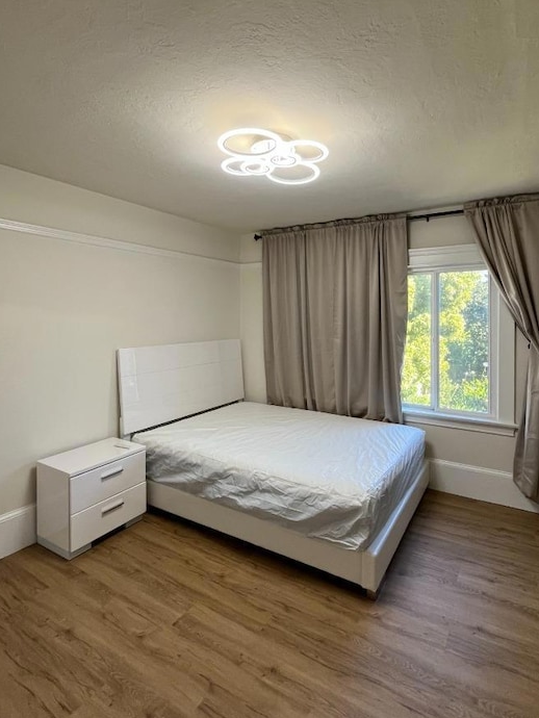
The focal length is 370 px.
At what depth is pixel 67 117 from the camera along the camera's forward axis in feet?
5.82

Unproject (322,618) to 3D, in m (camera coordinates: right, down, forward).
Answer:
(0.27, 1.30, 1.97)

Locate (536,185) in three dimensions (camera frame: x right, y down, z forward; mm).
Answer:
(1940, -1259, 2522)

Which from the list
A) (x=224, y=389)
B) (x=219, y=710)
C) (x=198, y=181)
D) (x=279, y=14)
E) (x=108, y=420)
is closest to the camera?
(x=279, y=14)

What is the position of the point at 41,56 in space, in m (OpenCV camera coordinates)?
(-0.85, -1.13, 1.35)

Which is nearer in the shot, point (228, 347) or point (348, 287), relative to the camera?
point (348, 287)

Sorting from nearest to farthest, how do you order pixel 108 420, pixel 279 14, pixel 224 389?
pixel 279 14
pixel 108 420
pixel 224 389

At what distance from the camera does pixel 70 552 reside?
96.4 inches

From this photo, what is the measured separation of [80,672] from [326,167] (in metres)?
2.86

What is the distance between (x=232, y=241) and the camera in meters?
4.20

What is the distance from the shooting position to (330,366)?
3719 millimetres

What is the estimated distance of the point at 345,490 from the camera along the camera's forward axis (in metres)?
2.11

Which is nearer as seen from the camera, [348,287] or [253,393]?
[348,287]

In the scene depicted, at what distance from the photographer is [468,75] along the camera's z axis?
4.49 ft

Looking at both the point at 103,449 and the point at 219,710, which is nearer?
the point at 219,710

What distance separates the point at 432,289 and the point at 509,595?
2.26 m

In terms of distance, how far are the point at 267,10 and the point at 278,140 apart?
693mm

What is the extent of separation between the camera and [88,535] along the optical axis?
2519mm

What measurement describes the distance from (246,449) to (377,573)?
1.12 meters

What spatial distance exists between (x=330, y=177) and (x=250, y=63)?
1.22m

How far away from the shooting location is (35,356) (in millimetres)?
2617

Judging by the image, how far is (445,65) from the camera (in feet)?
4.31

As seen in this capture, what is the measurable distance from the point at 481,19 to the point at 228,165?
1401mm
